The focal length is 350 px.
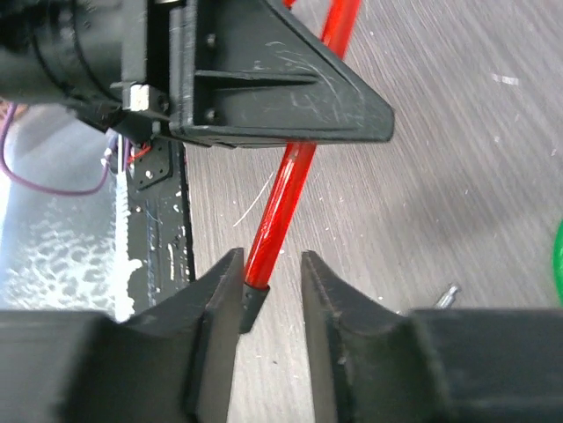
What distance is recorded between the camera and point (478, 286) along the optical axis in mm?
276

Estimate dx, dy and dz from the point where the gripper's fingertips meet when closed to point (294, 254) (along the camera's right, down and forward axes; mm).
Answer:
(21, 23, 215)

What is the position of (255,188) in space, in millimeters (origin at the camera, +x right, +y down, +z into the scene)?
(-26, -33, 417)

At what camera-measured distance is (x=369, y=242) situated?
33.0 centimetres

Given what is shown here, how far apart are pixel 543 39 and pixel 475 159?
12.8 centimetres

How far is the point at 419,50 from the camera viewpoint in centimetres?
36.8

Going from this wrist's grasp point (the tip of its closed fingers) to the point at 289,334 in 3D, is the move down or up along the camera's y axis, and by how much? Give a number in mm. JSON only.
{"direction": "down", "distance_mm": 99}

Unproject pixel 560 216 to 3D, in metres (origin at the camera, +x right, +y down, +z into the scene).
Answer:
(0.220, 0.001, 0.265)

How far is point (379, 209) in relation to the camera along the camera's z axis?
336 millimetres

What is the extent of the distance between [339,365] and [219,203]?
0.392 meters

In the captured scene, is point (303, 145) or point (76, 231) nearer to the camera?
point (303, 145)

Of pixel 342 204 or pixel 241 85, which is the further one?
pixel 342 204

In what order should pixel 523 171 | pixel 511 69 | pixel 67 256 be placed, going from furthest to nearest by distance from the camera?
1. pixel 67 256
2. pixel 511 69
3. pixel 523 171

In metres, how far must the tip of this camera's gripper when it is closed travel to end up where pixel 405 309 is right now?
0.196

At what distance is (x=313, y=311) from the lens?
91 mm

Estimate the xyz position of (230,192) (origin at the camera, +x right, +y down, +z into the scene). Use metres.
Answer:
(-0.059, -0.029, 0.434)

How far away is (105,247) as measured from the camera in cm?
51.4

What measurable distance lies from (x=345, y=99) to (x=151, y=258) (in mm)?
395

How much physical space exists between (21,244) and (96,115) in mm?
361

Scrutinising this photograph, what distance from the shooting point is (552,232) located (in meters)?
0.264

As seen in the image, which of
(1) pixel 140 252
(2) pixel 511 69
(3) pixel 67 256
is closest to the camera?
(2) pixel 511 69

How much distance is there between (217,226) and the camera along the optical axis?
426 millimetres

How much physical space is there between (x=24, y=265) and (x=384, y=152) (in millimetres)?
630

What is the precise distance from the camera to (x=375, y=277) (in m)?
0.318

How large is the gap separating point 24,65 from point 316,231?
0.885 ft

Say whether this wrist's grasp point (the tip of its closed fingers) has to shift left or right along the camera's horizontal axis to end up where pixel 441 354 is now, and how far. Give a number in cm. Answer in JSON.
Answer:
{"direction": "right", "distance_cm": 1.7}

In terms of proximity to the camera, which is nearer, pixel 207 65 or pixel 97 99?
pixel 207 65
